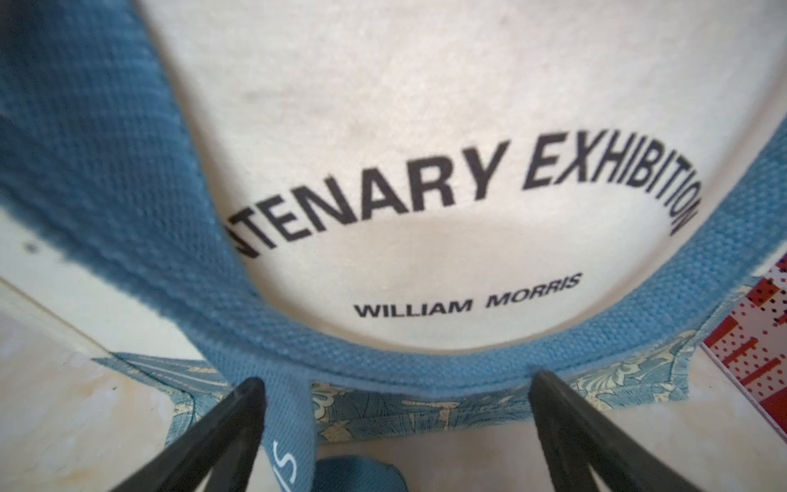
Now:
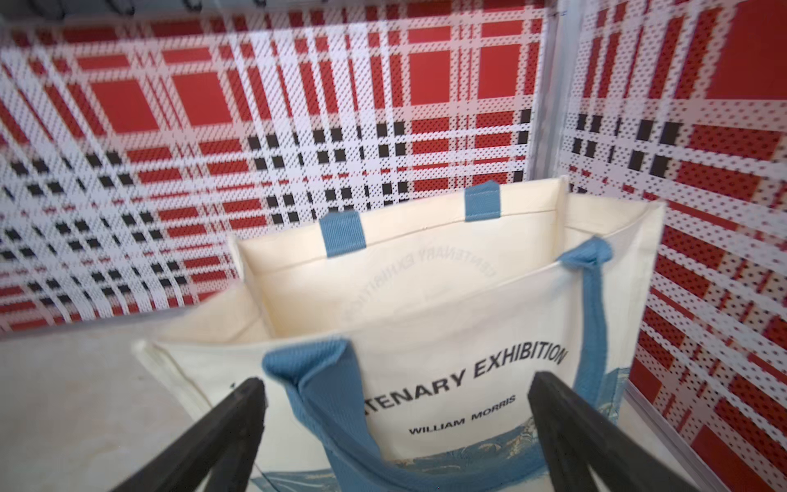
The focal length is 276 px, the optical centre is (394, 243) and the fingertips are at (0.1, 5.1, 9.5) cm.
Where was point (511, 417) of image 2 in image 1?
[559, 315]
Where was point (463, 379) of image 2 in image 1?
[496, 178]
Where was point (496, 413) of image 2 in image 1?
[536, 302]
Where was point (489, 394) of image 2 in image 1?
[535, 255]
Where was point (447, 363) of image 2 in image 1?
[464, 100]
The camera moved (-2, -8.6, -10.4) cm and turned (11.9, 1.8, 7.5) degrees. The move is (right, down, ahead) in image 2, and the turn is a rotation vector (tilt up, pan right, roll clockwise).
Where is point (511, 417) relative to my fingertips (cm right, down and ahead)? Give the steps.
In image 1: (559, 315)
Lens distortion: small, but non-square pixels can throw off triangulation
Depth by eye ≈ 20.9 cm
Right of the camera ≈ 8.9 cm
Down from the camera ≈ 12.4 cm
From the fingertips = (right, down, depth) − fingertips = (8.9, 12.4, 20.9) − (0.1, 5.1, 9.5) = (8.8, 7.3, 11.4) cm
Would closing now pinch that exact spot? no
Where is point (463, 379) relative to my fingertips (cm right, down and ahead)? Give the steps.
In image 1: (496, 178)
Lens distortion: small
With the camera's turn undone = (496, 178) rotated by (-11.9, -1.8, -7.5) degrees = (478, 225)
Disparity in y = 225 − 379 = -154 px
Pixels from centre = 225 − 243 = -18 px
Depth = (focal length × move down − pixels from centre × move ahead) / disparity = (276 × (-8.6) − (-18) × (-10.4)) / (-154) = (-2373.6 − 187.2) / (-154) = -2560.8 / (-154) = 16.6 cm
Right of the camera ≈ 4.1 cm
Down from the camera ≈ 7.6 cm
From the fingertips = (right, down, depth) − fingertips = (4.1, 7.6, 16.6) − (0.1, 5.1, 9.5) = (4.0, 2.5, 7.1) cm
Would closing now pinch that exact spot? no
